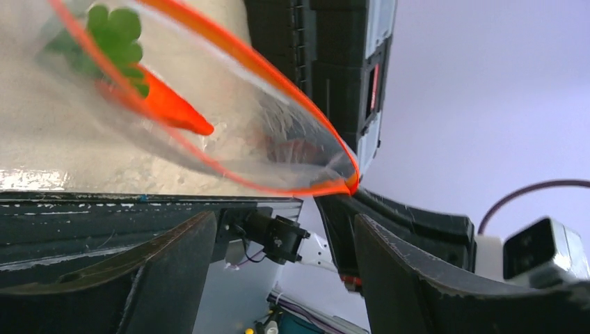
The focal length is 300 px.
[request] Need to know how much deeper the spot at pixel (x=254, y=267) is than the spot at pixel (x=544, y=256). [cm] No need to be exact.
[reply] 58
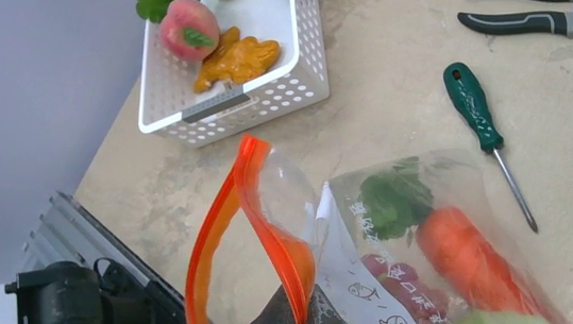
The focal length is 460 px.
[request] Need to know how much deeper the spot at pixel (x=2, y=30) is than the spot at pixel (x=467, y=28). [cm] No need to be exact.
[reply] 15
